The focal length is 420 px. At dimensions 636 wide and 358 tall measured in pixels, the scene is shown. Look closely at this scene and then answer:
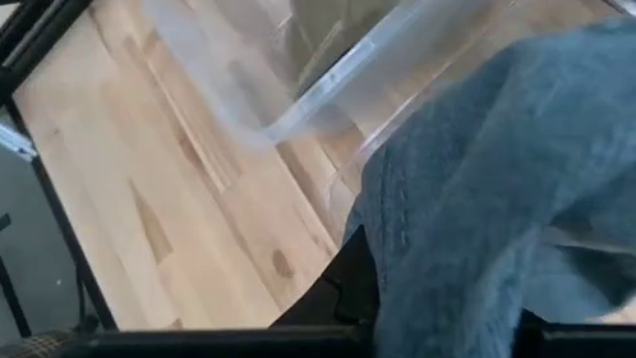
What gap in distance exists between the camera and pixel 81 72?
583 mm

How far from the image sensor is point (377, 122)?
404 mm

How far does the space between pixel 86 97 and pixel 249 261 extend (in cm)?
33.2

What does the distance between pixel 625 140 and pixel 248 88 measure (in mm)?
435

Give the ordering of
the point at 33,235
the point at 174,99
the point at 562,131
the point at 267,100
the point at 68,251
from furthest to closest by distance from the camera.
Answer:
1. the point at 33,235
2. the point at 68,251
3. the point at 174,99
4. the point at 267,100
5. the point at 562,131

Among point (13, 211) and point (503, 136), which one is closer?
point (503, 136)

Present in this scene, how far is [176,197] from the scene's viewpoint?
51.0 cm

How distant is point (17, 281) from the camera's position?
2014mm

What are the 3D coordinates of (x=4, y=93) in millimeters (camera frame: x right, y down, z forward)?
(-461, -126, 635)

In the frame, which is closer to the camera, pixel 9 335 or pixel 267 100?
pixel 267 100

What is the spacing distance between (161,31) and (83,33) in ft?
1.120

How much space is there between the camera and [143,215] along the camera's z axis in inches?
20.94

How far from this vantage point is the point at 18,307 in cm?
200.5

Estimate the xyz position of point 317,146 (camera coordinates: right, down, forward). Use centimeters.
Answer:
(0.0, -3.4, 43.1)

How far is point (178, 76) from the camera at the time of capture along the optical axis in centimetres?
51.0

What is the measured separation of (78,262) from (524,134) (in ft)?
2.092

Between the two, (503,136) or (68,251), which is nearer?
(503,136)

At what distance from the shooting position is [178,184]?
509mm

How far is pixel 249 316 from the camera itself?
0.465 m

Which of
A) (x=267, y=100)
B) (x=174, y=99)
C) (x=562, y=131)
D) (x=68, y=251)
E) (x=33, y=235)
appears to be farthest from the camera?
(x=33, y=235)

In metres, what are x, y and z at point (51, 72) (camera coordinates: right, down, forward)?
(-0.378, -0.152, 0.608)

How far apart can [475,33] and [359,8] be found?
16.6 cm

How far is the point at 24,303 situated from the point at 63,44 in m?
1.865
